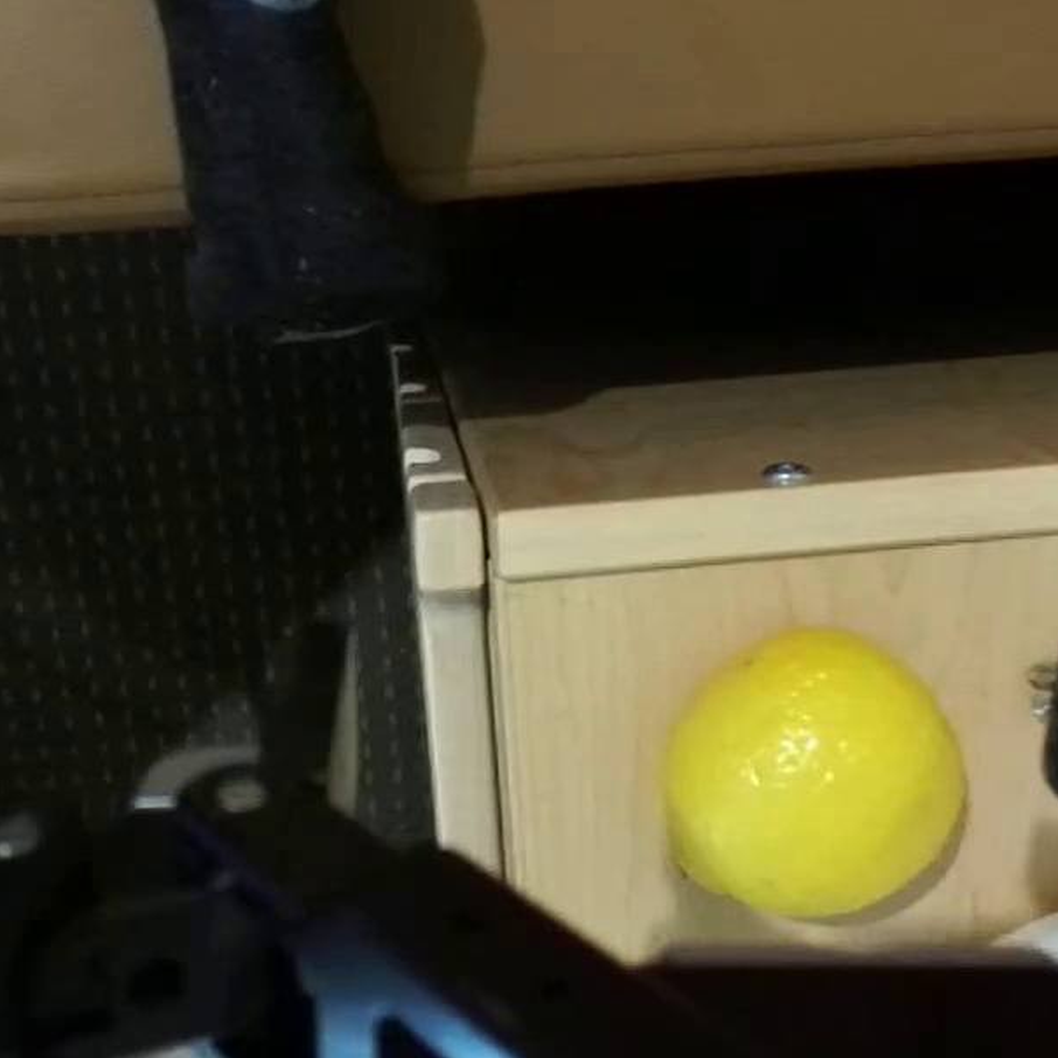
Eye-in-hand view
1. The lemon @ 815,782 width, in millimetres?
76 millimetres.
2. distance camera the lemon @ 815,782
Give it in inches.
11.8 inches.
